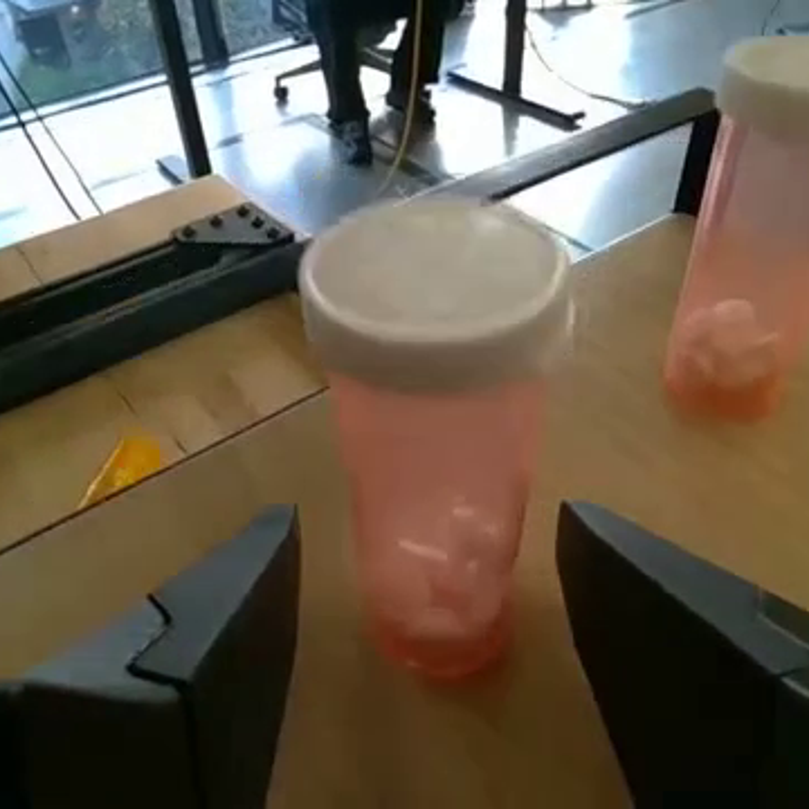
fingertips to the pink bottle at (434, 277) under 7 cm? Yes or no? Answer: yes
